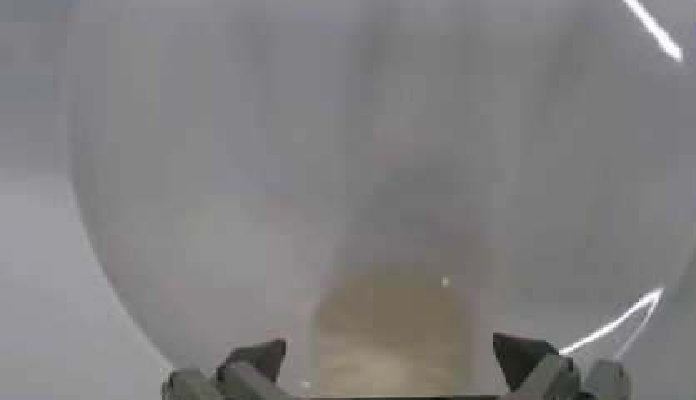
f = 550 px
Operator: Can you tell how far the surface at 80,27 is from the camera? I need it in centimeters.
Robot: approx. 25.7 centimeters
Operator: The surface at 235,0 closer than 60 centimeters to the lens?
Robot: yes
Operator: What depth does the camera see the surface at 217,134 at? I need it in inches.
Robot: approx. 11.0 inches
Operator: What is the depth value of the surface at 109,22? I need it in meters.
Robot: approx. 0.261 meters
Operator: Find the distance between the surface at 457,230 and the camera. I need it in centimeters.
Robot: approx. 28.7 centimeters
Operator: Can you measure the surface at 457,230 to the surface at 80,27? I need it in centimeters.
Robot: approx. 20.3 centimeters
